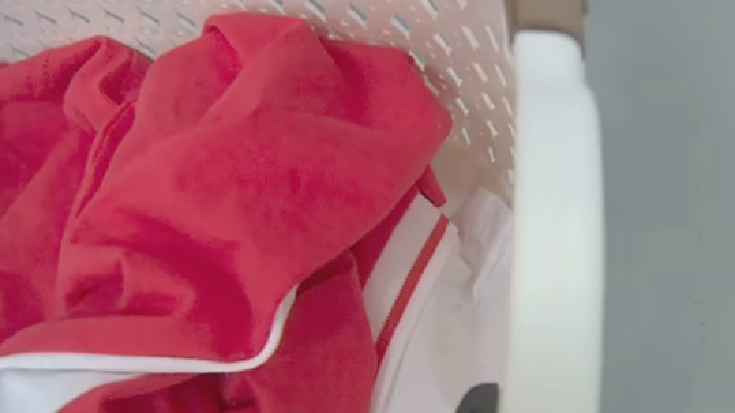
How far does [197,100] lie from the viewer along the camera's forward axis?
0.181m

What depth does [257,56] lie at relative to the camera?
17.0 centimetres

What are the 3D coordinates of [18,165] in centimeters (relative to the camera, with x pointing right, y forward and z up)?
(-11.2, 24.8, 1.2)

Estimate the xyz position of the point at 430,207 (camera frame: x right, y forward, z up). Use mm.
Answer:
(16, 175, 0)

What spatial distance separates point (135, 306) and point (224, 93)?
0.051 meters

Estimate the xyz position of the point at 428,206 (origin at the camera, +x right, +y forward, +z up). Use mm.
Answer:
(16, 176, 0)

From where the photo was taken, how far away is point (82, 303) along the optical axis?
16.4 cm

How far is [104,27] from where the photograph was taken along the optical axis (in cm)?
22.6

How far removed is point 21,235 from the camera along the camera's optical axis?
226 millimetres

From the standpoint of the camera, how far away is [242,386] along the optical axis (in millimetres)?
155

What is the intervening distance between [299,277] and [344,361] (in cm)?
2.6

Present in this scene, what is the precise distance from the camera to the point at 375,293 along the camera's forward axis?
171mm

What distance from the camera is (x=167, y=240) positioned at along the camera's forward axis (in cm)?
15.8

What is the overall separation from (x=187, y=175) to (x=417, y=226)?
0.055 m

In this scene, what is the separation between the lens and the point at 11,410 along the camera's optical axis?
0.492 feet
